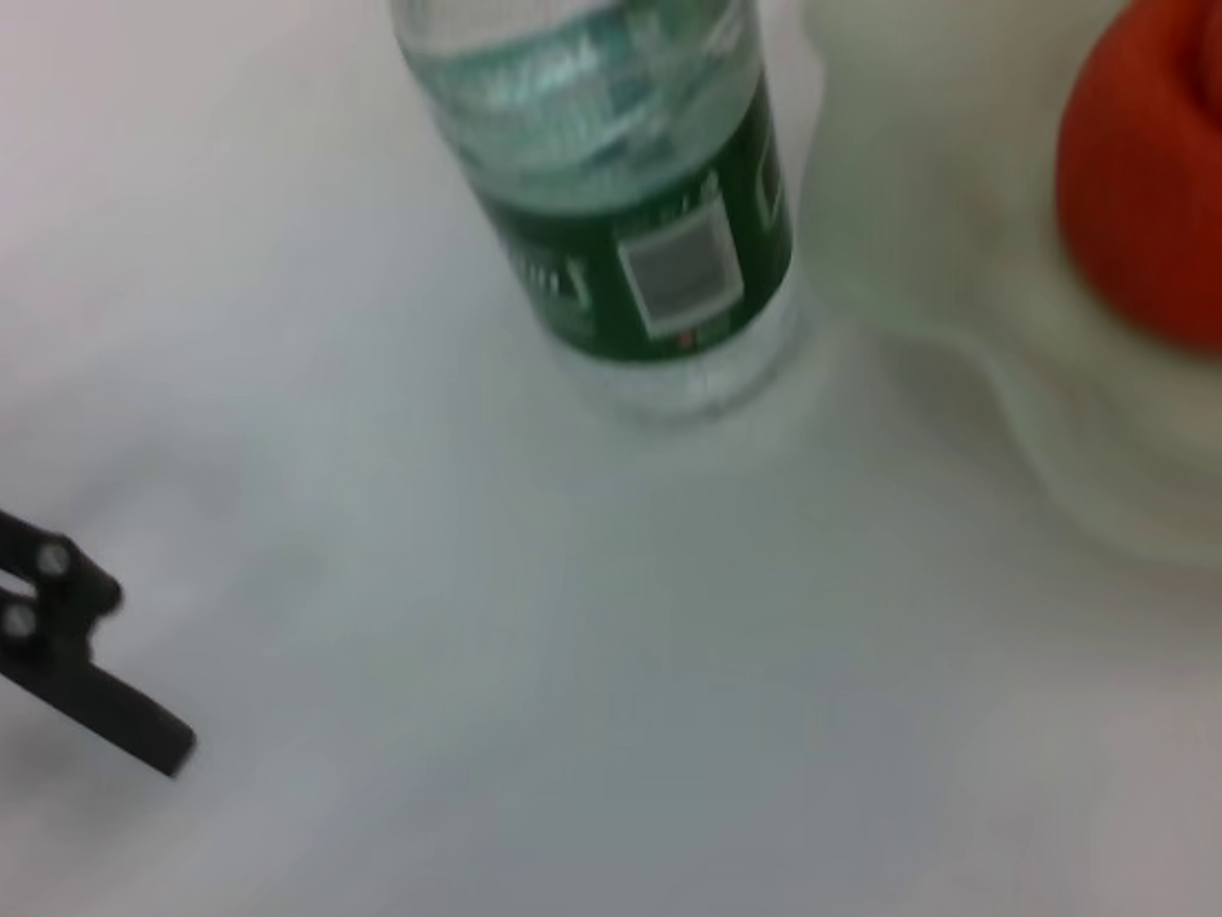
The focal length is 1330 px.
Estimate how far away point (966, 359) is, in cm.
29.6
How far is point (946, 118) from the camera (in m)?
0.292
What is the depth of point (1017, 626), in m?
0.267
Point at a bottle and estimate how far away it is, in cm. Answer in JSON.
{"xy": [606, 122], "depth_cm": 22.0}
